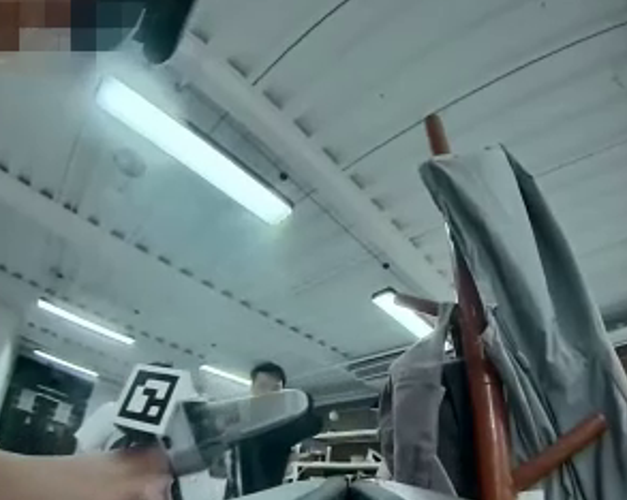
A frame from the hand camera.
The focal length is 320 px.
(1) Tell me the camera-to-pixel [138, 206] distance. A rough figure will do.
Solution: Approx. 2.5 m.
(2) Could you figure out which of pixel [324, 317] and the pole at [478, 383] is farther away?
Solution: Pixel [324, 317].
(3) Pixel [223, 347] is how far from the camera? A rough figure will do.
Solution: Approx. 4.4 m.
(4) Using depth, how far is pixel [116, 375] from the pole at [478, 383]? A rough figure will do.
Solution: Approx. 5.6 m.
